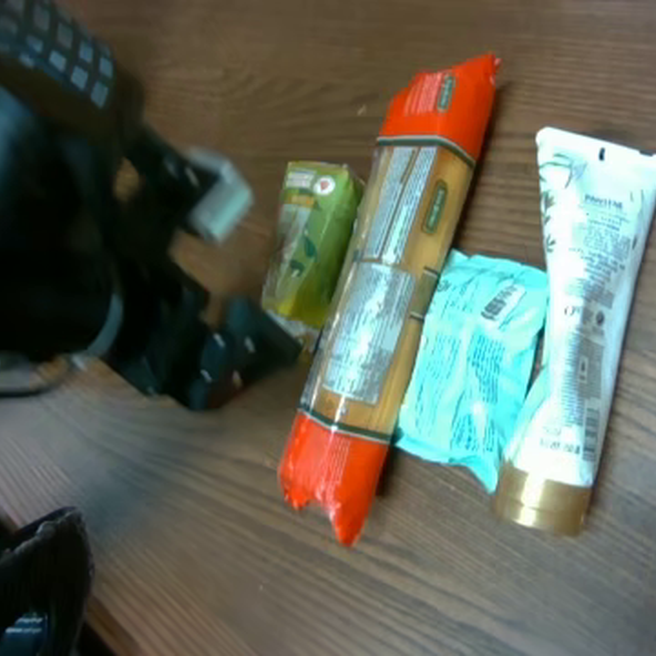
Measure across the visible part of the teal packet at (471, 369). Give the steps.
Real size ≈ 12.5 cm
Edge pixels: (446, 464), (501, 260)
Size in the image = √((501 − 446)² + (464 − 260)²) = 211 px
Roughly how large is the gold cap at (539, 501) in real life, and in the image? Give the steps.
Real size ≈ 4.2 cm
Edge pixels: (498, 488), (583, 515)
Size in the image = √((583 − 498)² + (515 − 488)²) = 89 px
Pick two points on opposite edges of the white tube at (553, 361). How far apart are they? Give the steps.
Real size ≈ 20.9 cm
Edge pixels: (515, 521), (605, 143)
Size in the image = √((605 − 515)² + (521 − 143)²) = 389 px
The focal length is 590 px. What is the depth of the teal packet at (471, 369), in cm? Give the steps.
Depth = focal length × real size / size in the image = 590 × 12.5 / 211 = 35.0 cm
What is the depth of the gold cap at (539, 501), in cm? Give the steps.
Depth = focal length × real size / size in the image = 590 × 4.2 / 89 = 27.8 cm
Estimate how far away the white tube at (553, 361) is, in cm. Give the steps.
Depth = focal length × real size / size in the image = 590 × 20.9 / 389 = 31.7 cm
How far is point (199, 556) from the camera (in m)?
0.45
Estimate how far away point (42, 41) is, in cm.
49.9
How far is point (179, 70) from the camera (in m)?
0.59
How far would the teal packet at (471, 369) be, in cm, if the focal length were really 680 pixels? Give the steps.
Depth = focal length × real size / size in the image = 680 × 12.5 / 211 = 40.3 cm
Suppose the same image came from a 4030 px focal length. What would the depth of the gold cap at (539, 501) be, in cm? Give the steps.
Depth = focal length × real size / size in the image = 4030 × 4.2 / 89 = 190.2 cm
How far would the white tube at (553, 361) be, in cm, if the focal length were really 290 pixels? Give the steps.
Depth = focal length × real size / size in the image = 290 × 20.9 / 389 = 15.6 cm
